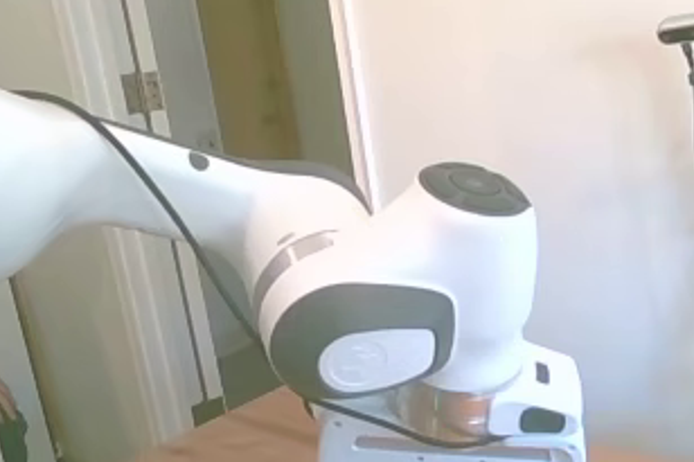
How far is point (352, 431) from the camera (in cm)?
62.9
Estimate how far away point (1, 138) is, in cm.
40.0
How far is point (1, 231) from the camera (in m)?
0.404
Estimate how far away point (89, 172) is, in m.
0.482
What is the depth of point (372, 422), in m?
0.622
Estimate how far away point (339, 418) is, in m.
0.622
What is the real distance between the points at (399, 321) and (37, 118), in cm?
21.4
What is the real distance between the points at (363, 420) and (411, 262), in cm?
16.1
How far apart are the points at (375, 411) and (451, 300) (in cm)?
13.5
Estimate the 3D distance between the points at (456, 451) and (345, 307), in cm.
19.2
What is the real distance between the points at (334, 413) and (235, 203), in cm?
16.2
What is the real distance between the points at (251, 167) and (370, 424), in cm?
19.6
